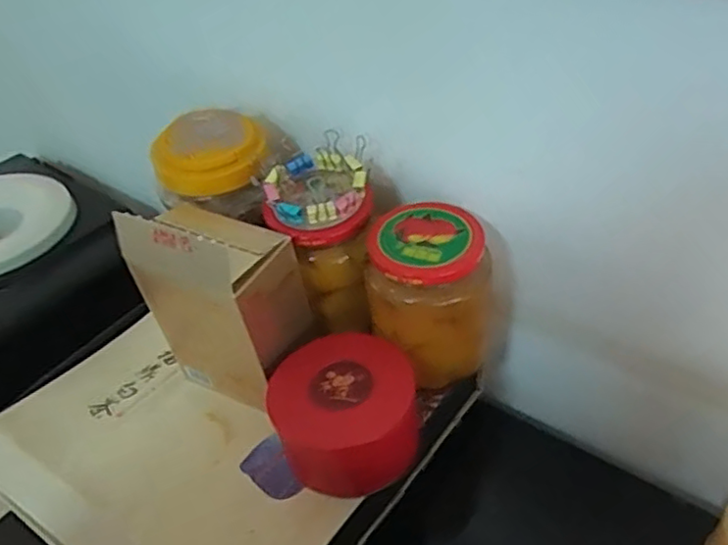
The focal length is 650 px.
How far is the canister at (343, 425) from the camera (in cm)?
48.2
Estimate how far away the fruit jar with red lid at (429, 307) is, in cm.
50.4
